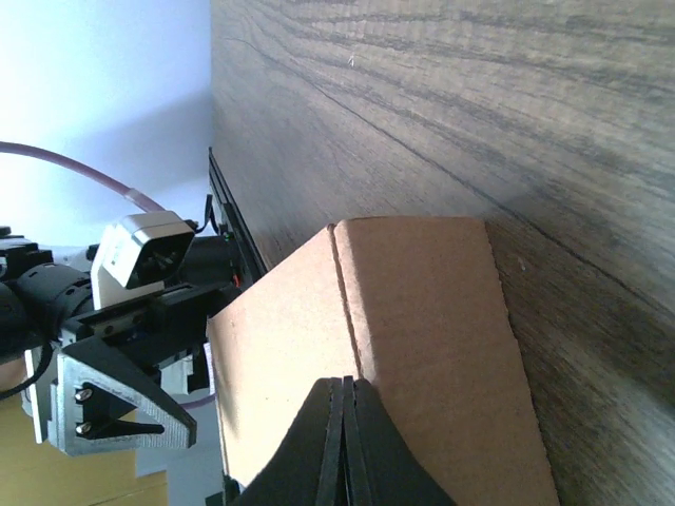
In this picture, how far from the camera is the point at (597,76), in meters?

0.090m.

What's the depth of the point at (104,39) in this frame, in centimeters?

58.7cm.

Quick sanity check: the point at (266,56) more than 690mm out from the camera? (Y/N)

N.

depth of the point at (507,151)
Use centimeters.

11.5cm.

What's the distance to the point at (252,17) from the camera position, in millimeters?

364mm.

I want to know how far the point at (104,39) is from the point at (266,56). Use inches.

15.9in.

